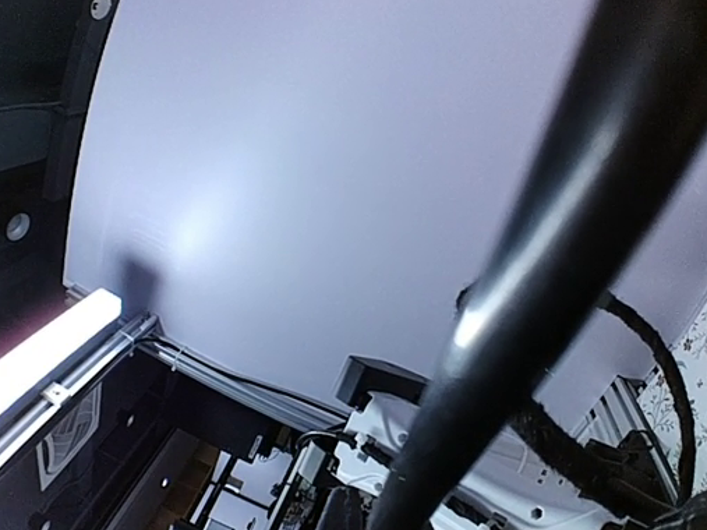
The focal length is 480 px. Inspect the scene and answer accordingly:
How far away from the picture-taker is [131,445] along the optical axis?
4349mm

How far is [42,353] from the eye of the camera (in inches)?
20.53

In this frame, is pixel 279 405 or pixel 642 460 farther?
pixel 279 405

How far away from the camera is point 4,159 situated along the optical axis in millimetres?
2036

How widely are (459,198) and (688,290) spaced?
367mm

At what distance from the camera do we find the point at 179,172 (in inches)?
25.63

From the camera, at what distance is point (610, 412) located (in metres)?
0.632

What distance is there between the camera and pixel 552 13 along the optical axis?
1.631ft

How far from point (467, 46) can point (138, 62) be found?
1.494ft

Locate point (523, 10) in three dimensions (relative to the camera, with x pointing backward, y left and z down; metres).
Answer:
(-0.503, -0.208, -0.315)

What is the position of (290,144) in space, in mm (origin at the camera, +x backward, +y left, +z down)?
(-608, 83, -158)

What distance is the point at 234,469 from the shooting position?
12.490ft

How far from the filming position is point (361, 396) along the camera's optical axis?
295 millimetres

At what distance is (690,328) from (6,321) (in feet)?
10.419

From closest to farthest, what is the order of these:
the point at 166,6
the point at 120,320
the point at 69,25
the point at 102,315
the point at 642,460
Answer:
the point at 642,460, the point at 166,6, the point at 102,315, the point at 120,320, the point at 69,25

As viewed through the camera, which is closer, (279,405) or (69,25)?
(279,405)

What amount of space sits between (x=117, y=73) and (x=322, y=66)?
1.033ft

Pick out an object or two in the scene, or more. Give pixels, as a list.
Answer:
- black pole (548, 209)
